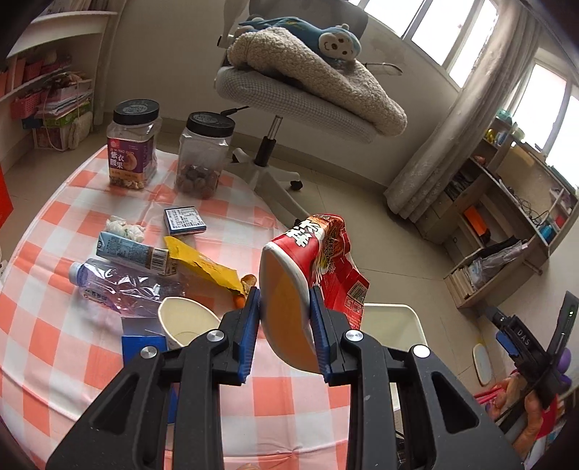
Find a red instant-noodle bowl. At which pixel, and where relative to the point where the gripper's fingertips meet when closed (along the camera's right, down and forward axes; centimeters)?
(295, 289), offset (0.5, -1.2, -3.0)

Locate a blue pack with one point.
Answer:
[141, 343]

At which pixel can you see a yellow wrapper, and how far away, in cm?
[206, 266], 26.9 cm

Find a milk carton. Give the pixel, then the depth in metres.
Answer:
[133,251], 0.234 metres

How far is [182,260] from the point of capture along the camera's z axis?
0.243m

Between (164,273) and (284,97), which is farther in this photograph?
(284,97)

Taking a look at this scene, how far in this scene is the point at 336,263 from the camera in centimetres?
16.5

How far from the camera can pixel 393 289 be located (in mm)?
906

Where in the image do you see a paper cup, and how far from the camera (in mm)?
(185, 321), 200 mm

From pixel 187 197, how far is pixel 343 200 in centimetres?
101.2

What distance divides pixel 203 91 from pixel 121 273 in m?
1.142

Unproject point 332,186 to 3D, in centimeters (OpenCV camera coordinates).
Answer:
(29.0, -32.6, 132.9)

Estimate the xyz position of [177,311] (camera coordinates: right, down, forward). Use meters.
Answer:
(-0.110, 0.074, 0.201)

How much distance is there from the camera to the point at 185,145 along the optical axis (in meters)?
0.349

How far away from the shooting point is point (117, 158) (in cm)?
31.4

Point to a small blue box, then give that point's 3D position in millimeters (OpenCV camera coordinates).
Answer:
(185, 221), at (-154, -29, 320)

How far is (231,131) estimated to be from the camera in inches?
14.54

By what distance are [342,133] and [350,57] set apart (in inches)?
8.97

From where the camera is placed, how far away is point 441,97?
3.252ft

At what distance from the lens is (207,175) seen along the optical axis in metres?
0.412

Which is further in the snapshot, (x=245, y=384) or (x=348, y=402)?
(x=348, y=402)

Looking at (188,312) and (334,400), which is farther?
(334,400)

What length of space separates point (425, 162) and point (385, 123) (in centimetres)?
81.0
